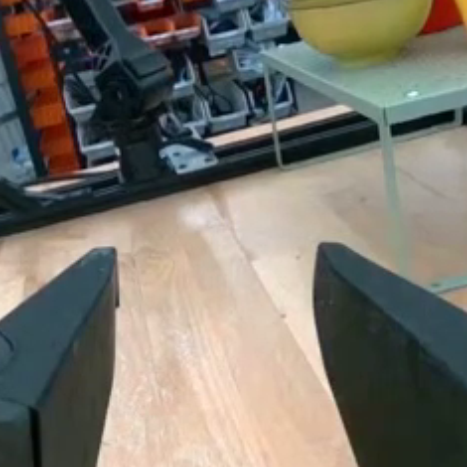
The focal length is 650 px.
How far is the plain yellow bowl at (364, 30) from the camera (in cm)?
47.7
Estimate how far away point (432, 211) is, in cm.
54.5
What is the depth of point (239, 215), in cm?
63.1
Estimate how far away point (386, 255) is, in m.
0.496
